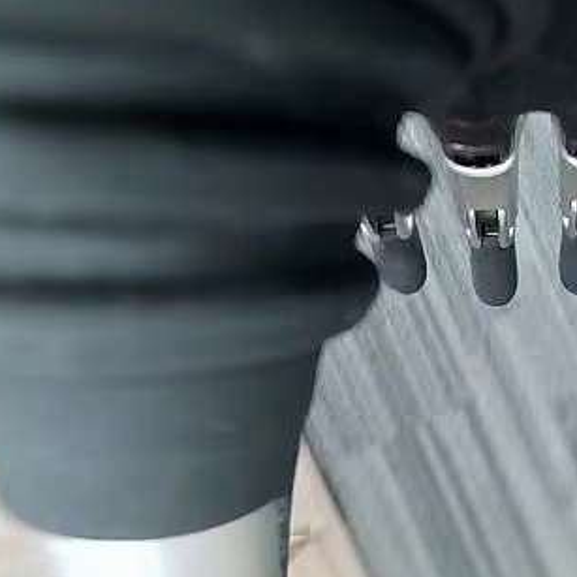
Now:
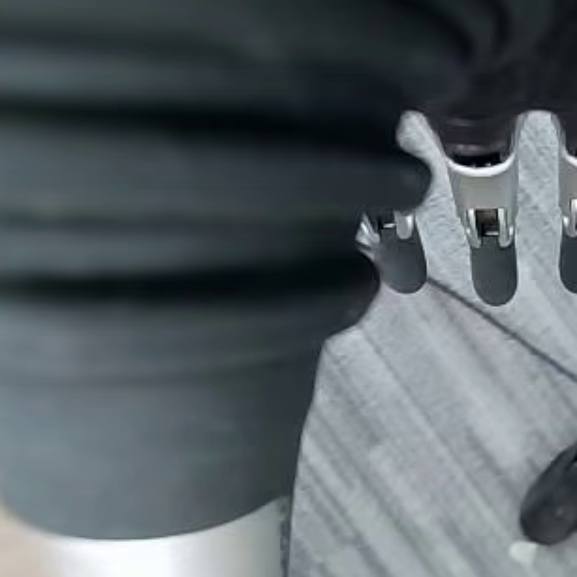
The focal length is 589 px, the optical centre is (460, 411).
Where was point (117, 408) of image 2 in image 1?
on the gripper
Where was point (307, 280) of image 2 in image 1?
on the gripper
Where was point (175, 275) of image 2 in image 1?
on the gripper
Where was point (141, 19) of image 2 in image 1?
on the gripper
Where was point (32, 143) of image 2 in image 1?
on the gripper
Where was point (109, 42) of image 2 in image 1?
on the gripper
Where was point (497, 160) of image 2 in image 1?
on the gripper
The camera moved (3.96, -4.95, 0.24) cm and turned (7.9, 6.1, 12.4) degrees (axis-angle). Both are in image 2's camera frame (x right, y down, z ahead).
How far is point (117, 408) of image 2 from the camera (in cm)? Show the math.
In image 1: it moves with the camera, so can't triangulate
Depth by eye ≈ 5.5 cm
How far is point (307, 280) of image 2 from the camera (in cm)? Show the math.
In image 1: it moves with the camera, so can't triangulate
Depth by eye ≈ 5.9 cm
